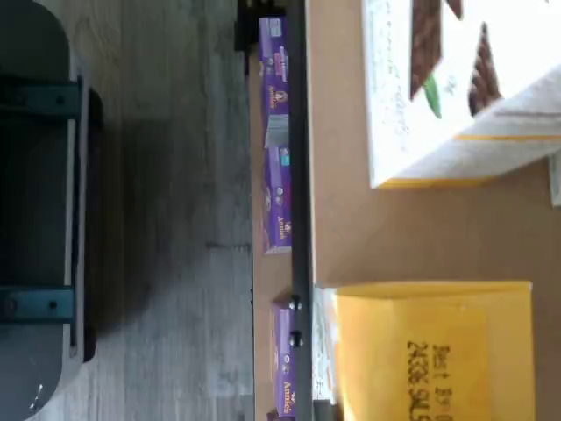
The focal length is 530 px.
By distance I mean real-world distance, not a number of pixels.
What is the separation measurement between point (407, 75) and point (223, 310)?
31.86 inches

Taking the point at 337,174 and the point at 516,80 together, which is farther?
the point at 337,174

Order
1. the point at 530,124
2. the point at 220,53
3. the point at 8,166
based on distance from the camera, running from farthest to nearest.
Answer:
the point at 220,53, the point at 8,166, the point at 530,124

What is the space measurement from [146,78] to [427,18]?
905 mm

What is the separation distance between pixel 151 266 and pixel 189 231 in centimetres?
9.2

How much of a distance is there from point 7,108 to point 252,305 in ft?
1.615

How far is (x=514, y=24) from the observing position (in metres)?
0.127

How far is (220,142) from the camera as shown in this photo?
3.292 ft

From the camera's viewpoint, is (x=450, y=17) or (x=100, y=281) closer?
(x=450, y=17)

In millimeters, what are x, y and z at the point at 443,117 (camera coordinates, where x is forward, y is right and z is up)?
(172, 50, 33)

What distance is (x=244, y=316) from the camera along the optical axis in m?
0.966

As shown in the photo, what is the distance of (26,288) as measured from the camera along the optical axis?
1.924 feet

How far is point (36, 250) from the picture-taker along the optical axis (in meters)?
0.627

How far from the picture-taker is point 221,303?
964 millimetres

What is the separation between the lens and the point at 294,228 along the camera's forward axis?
315 mm

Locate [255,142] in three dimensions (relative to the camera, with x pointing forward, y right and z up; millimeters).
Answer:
(938, -58, 138)

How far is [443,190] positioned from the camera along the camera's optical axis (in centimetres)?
26.8

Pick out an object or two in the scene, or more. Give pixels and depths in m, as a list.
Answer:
- tan shelf board (351, 238): 0.261 m
